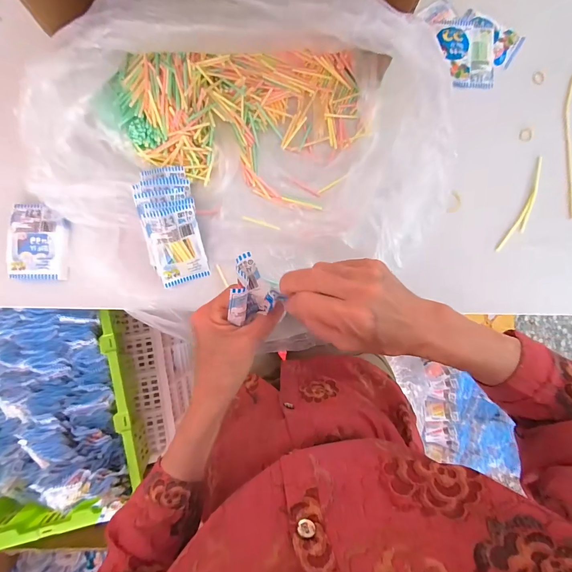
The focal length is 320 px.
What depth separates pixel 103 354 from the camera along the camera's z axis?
62.7cm

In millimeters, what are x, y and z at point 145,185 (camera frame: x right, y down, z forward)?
(-188, -135, 430)

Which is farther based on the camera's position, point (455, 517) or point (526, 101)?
point (526, 101)

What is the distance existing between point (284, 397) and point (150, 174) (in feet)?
1.181

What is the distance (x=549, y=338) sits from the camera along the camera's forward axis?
4.110 ft

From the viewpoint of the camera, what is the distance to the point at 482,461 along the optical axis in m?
0.946

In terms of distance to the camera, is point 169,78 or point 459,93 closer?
point 169,78

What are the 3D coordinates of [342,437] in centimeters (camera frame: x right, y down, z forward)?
(6.5, 17.2, 36.6)

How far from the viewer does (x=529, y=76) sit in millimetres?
536

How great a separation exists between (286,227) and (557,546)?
395 mm

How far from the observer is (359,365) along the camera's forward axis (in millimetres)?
532

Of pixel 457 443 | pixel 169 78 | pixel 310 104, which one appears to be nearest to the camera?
pixel 169 78

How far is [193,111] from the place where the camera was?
17.83 inches

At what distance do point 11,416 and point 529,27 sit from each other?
119.5 cm

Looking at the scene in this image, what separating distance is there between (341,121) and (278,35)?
17.5 cm

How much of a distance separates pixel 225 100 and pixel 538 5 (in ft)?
1.847

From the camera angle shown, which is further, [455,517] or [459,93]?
[459,93]

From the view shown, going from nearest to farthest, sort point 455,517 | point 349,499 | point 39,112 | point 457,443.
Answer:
point 455,517, point 349,499, point 39,112, point 457,443

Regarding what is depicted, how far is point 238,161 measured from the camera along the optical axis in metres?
0.465

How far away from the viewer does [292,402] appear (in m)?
0.434

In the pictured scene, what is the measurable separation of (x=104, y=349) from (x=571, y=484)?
68.5 centimetres

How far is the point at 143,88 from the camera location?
43.8cm

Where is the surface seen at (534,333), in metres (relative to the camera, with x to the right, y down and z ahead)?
(0.959, 0.183, 1.240)
